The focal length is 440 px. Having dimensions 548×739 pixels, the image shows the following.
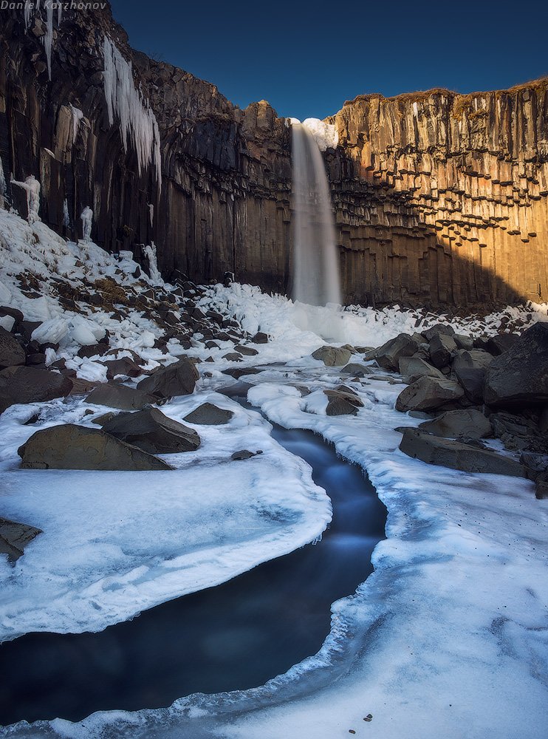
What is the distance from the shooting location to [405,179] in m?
23.1

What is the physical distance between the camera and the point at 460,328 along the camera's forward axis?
23.2 metres

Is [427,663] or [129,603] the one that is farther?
[129,603]

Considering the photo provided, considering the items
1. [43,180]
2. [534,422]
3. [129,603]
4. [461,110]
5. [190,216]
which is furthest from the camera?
[461,110]

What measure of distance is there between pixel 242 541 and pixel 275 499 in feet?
2.46

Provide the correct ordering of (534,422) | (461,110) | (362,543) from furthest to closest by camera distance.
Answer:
(461,110) → (534,422) → (362,543)

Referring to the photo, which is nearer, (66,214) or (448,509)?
(448,509)

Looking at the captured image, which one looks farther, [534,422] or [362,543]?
[534,422]

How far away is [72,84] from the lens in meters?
13.5

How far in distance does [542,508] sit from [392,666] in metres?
2.39

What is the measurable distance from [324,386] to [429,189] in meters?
18.9

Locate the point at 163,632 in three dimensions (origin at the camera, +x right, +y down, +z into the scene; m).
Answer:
(-0.56, 1.32, 2.20)

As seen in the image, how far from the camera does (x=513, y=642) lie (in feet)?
6.57

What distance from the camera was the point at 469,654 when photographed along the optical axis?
6.35 ft

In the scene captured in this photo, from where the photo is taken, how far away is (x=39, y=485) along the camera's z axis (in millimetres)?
3762

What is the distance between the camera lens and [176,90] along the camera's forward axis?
18.0 metres

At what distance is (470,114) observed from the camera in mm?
23297

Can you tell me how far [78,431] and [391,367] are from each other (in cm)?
829

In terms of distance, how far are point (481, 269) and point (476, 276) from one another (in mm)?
502

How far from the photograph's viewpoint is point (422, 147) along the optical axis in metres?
23.0

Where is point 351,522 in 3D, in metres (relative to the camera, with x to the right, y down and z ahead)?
(0.62, 1.22, 3.50)

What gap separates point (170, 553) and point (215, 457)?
6.63 ft

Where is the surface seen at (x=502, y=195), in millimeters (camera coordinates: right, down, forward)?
(12724, -9682, 24266)
